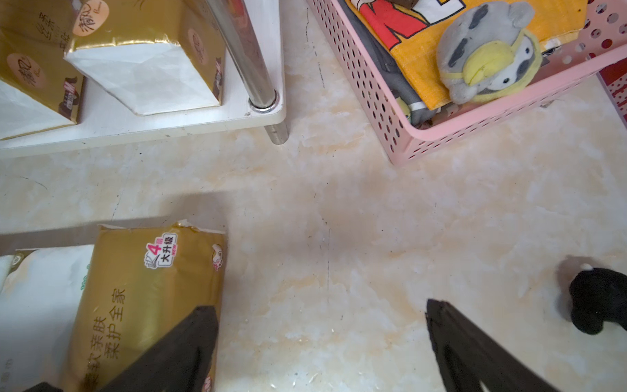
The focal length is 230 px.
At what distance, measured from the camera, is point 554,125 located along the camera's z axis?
268 millimetres

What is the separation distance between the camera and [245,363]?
0.224 metres

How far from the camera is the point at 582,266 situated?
0.719 ft

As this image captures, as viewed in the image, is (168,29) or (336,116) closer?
(168,29)

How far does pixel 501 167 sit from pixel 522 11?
14.7 cm

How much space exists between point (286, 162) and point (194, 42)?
139 millimetres

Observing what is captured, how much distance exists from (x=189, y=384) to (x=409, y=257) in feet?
0.694

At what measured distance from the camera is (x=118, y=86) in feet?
0.642

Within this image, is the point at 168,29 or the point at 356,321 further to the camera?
the point at 356,321

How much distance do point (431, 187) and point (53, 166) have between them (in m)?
0.479

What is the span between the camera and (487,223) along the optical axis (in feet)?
0.793

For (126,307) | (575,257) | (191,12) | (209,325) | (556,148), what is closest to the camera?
(209,325)

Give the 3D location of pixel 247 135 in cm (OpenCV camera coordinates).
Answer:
(-8.4, -7.3, 29.9)

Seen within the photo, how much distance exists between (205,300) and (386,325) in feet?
0.562

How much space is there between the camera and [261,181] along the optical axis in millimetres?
279

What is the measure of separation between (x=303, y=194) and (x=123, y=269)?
0.554 ft

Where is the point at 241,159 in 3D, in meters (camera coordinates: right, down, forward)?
(-0.089, -0.044, 0.290)

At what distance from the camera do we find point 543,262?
226 mm

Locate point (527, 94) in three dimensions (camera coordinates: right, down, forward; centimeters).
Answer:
(18.8, -8.3, 19.5)

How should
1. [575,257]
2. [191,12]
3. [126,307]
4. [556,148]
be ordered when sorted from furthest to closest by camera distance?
[556,148] → [575,257] → [191,12] → [126,307]

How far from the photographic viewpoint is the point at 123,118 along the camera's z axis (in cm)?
23.9

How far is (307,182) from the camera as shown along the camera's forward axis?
0.273 meters
